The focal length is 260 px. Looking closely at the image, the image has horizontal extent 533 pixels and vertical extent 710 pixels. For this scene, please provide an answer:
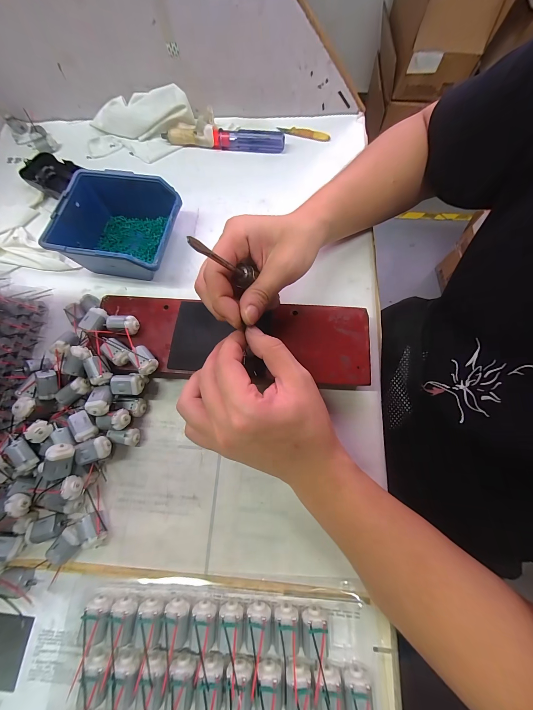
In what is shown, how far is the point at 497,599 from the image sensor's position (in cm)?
18.5

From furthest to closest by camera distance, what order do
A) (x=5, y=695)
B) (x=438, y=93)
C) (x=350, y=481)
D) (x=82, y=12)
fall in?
(x=438, y=93) > (x=82, y=12) > (x=5, y=695) > (x=350, y=481)

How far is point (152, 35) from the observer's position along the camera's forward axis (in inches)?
12.94

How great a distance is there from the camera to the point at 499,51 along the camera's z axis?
966 mm

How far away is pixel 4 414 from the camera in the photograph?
10.59 inches

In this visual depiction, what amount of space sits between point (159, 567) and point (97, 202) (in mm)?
416

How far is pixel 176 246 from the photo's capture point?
339 millimetres

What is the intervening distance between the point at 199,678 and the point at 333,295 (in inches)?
14.08

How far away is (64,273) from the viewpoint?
0.334m

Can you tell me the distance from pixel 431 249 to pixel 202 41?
4.114 ft

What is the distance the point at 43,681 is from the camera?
20.9cm

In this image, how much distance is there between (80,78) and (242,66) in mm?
239

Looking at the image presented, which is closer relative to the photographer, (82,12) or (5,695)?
(5,695)

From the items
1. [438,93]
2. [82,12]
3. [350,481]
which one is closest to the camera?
[350,481]

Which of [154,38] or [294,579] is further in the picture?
[154,38]

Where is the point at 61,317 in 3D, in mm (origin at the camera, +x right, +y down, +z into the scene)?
(-248, -45, 316)

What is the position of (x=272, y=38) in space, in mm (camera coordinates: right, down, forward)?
(7, -388, 320)

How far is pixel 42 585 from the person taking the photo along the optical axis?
22.9 centimetres

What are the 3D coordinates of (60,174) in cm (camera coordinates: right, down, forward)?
(-29.8, -26.2, 37.7)

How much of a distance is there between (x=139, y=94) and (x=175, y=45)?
0.085 m

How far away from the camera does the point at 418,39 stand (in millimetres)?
954

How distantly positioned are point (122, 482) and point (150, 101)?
508 mm

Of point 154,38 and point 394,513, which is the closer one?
point 394,513
